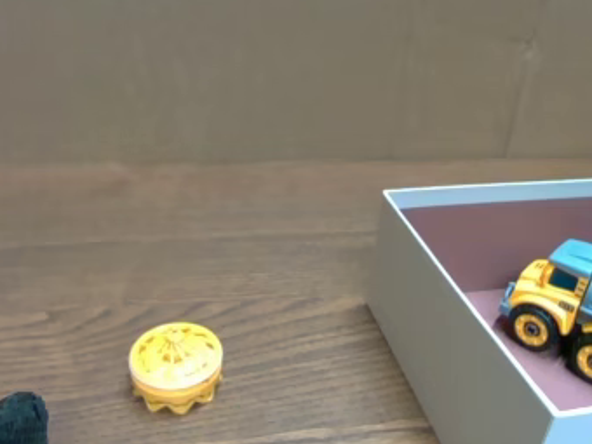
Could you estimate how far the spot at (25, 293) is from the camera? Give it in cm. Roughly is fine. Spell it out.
Forty centimetres
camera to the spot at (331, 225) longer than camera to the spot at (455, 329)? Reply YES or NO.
YES
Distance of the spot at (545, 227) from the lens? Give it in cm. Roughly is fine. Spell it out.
Forty centimetres
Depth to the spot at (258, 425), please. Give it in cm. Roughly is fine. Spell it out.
Thirty-one centimetres
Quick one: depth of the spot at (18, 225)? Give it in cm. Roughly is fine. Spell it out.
Forty-eight centimetres
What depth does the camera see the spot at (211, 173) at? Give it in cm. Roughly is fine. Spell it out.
Fifty-nine centimetres
